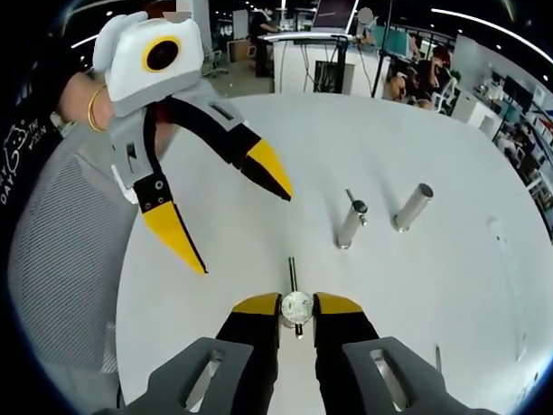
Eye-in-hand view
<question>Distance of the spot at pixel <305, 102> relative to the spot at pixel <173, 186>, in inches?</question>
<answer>13.5</answer>
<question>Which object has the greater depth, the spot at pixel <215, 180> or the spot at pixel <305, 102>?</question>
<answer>spot at pixel <305, 102></answer>
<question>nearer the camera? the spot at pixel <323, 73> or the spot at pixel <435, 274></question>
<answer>spot at pixel <435, 274></answer>
